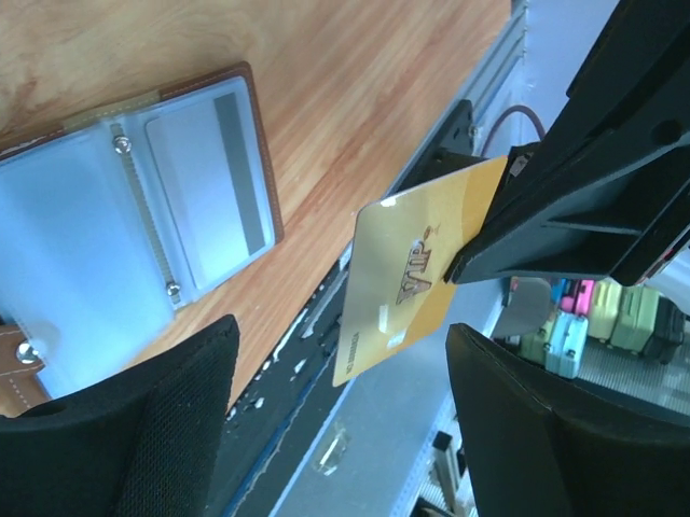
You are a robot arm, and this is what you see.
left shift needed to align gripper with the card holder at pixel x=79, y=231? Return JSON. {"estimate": true}
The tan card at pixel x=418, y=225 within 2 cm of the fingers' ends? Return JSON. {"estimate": false}
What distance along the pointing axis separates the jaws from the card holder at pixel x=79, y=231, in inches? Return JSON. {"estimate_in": 1.5}
